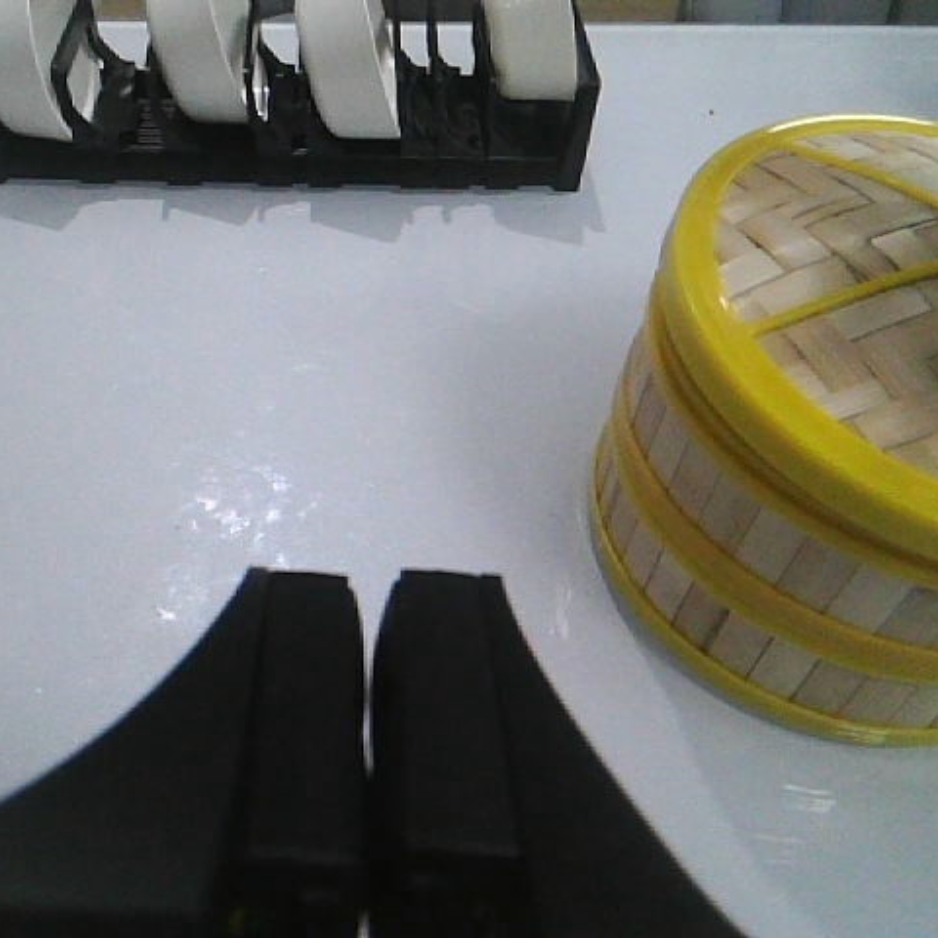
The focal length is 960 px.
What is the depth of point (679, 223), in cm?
38.3
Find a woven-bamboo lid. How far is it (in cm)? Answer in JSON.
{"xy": [827, 301], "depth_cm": 34.6}
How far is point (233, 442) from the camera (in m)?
0.499
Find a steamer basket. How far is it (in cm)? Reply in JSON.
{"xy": [796, 458], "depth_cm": 31.5}
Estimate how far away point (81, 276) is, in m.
0.584
